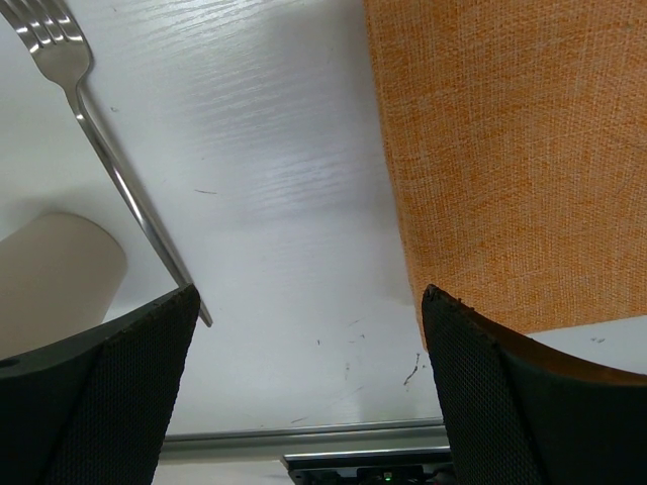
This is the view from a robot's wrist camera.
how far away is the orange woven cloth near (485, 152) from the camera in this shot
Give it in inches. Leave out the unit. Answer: 6.6
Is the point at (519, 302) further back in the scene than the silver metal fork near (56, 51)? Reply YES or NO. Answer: YES
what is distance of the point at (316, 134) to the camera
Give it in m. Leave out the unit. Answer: 0.188
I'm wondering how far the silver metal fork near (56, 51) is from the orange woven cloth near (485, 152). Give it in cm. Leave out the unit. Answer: 19.0
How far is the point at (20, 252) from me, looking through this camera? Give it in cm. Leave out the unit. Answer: 19.4
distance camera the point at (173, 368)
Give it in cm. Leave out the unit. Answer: 12.5
